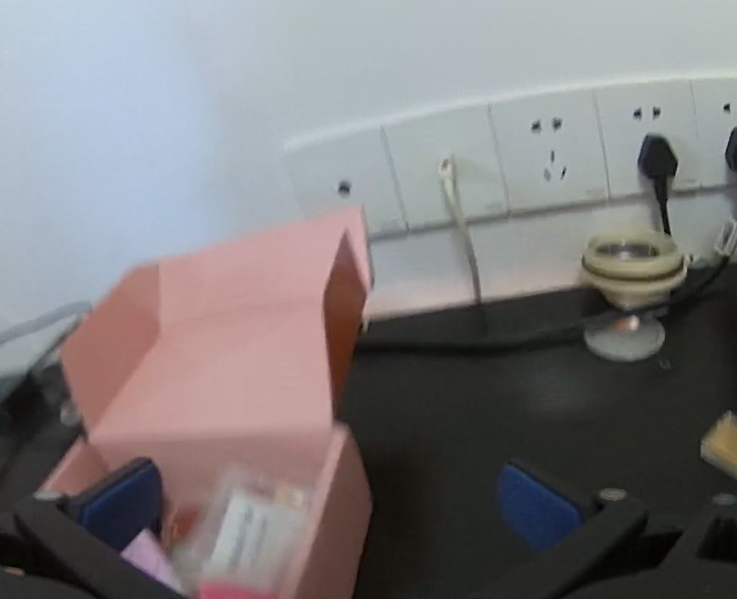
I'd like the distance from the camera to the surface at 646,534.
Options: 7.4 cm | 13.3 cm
7.4 cm

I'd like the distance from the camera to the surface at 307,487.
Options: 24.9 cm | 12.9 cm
24.9 cm

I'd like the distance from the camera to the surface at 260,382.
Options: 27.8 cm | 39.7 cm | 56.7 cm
27.8 cm

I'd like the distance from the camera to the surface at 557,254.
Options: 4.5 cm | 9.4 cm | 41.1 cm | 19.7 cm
41.1 cm

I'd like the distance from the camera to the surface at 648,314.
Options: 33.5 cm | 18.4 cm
33.5 cm

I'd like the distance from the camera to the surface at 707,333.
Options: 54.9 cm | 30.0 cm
30.0 cm

